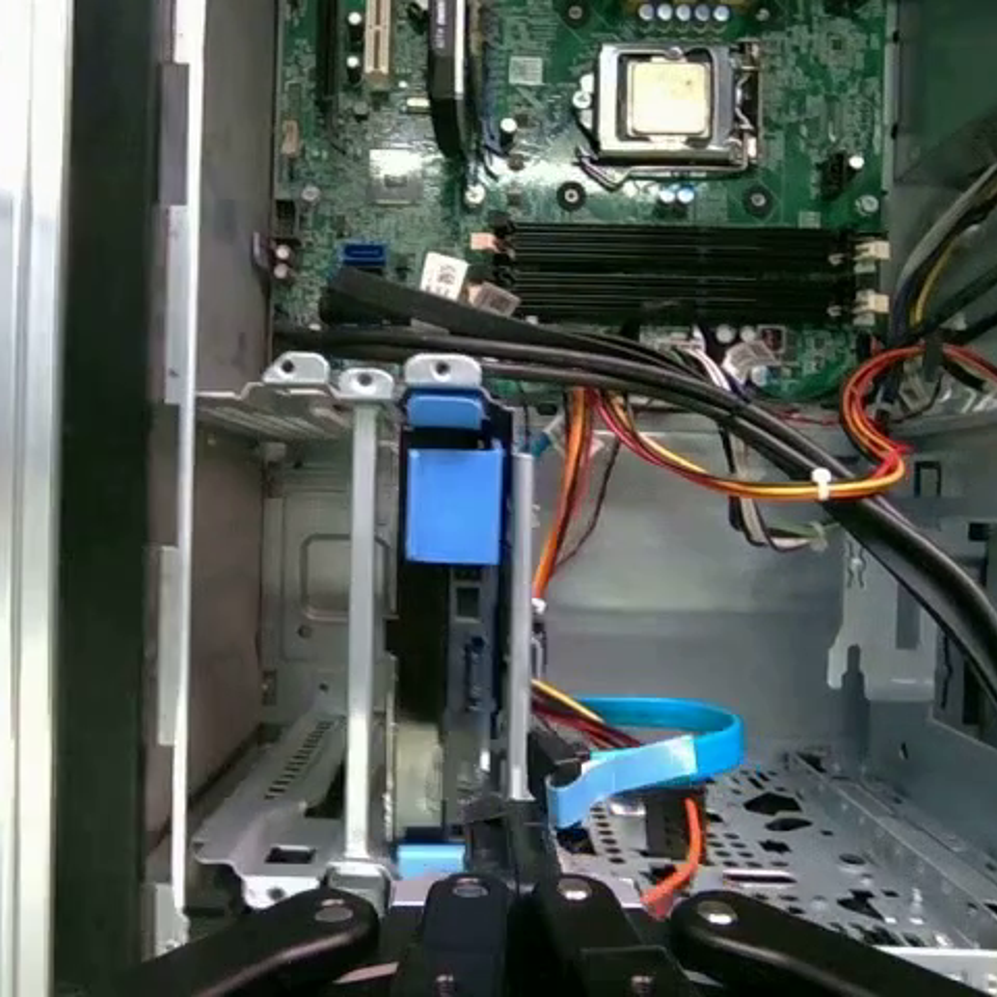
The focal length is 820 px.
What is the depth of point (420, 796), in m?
0.193
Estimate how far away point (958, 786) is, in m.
0.269
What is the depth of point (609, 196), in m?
0.328
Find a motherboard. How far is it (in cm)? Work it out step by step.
Location: (634, 167)
Edge pixels: (277, 199), (883, 199)
Size in the image = 883 − 277 = 606 px
Real size ≈ 24.1 cm
Depth = focal length × real size / size in the image = 820 × 24.1 / 606 = 32.6 cm
